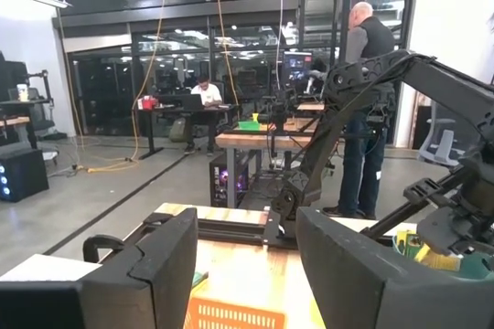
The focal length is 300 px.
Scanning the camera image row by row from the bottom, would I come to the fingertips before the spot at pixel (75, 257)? No.
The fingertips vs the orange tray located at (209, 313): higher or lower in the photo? The fingertips are higher in the photo.
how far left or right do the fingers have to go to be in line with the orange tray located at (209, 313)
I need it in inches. For the orange tray located at (209, 313): 1.3 inches to the left.
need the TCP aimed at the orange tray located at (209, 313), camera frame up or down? Down in the wrist-cam view.
